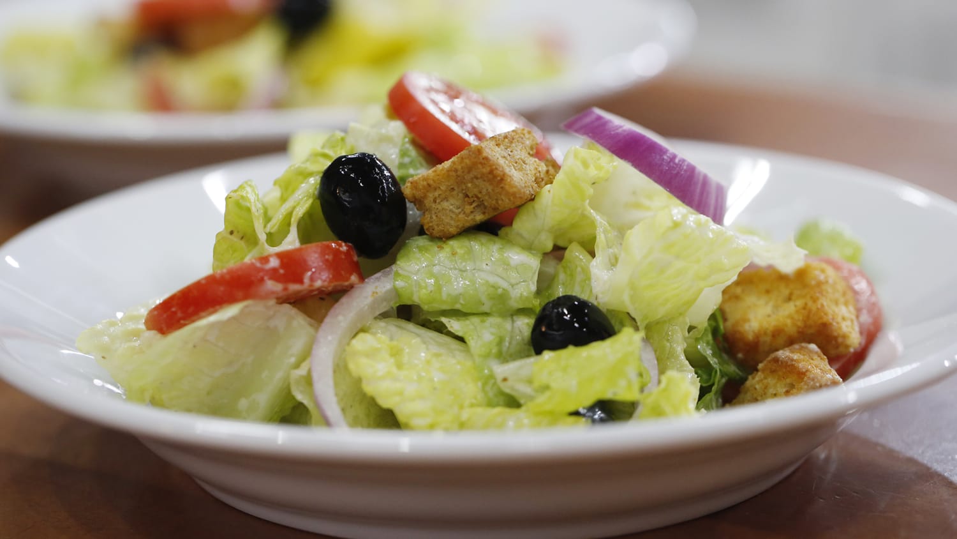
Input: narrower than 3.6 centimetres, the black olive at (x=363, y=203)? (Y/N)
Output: Y.
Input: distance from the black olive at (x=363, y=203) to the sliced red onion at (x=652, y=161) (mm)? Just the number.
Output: 67
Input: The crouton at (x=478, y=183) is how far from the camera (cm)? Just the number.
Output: 30
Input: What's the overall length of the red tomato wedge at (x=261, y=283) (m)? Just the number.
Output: 0.04
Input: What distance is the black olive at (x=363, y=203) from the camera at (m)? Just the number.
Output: 0.30
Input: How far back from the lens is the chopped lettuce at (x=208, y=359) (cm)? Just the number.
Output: 30
